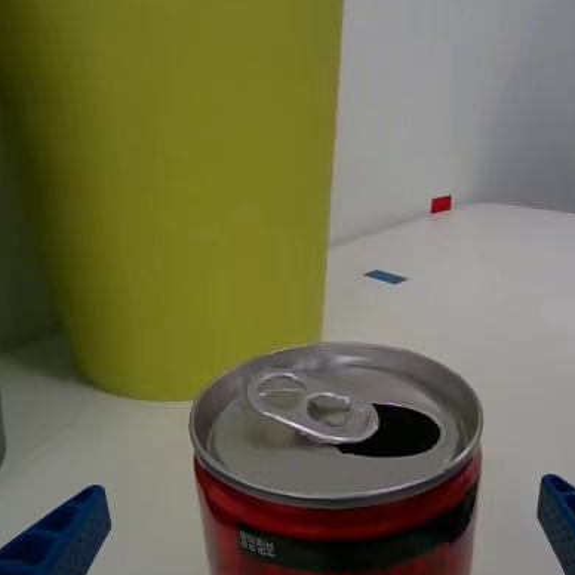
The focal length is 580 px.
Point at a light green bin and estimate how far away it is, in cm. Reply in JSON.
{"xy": [169, 137], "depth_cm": 25.4}
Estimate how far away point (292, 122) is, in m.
0.28
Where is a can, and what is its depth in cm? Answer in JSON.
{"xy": [340, 568], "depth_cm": 8.7}
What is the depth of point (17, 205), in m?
0.36
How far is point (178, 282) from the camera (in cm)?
28.5
